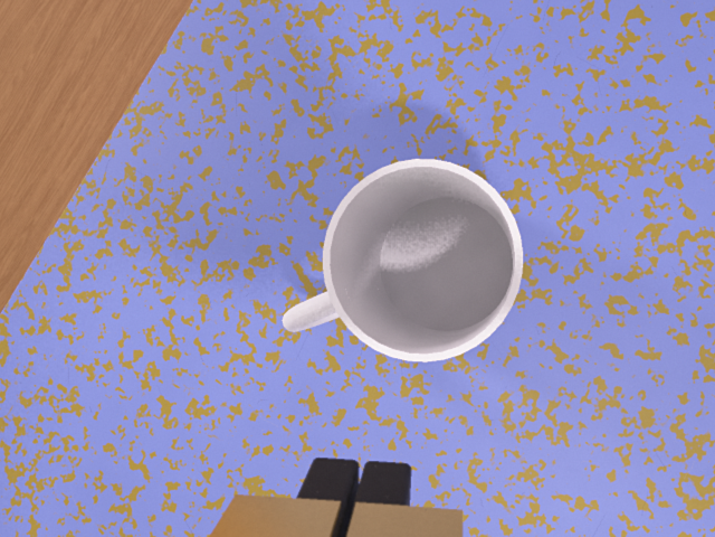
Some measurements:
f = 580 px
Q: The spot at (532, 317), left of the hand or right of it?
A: Right
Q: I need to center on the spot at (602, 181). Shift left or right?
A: Right
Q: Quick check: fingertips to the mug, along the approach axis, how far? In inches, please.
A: About 7.8 in
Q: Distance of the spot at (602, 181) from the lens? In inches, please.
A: About 12.5 in
